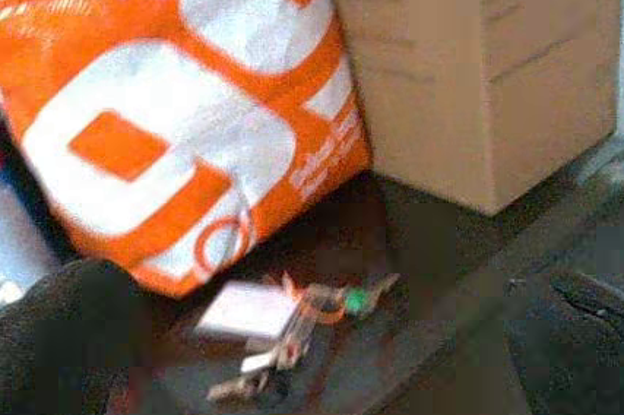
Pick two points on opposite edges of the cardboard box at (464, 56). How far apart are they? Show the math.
True size ~ 22.2 cm
Opposite edges: (352, 56), (617, 56)
Size in pixels = 617 - 352 = 265 px
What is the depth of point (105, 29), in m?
0.416
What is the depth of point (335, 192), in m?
0.597
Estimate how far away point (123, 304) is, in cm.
9.7
